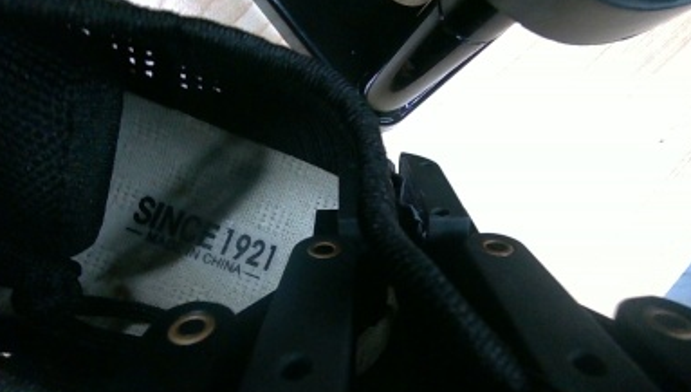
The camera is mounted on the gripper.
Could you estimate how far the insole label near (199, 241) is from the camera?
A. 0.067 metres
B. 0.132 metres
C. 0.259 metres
B
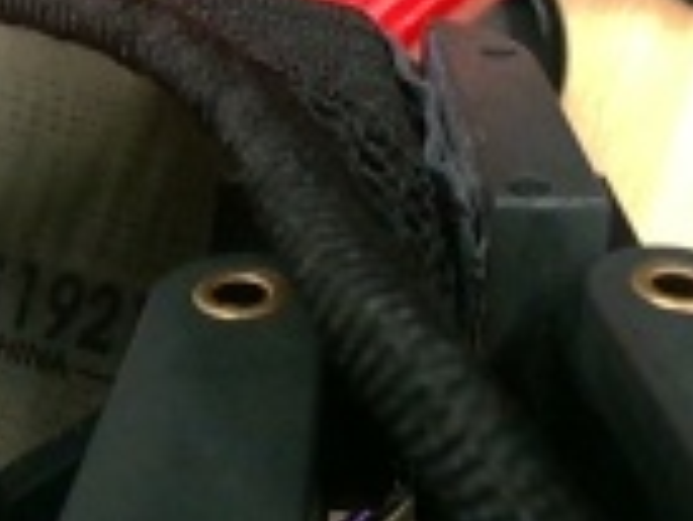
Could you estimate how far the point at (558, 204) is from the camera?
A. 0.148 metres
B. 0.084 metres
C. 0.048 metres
B
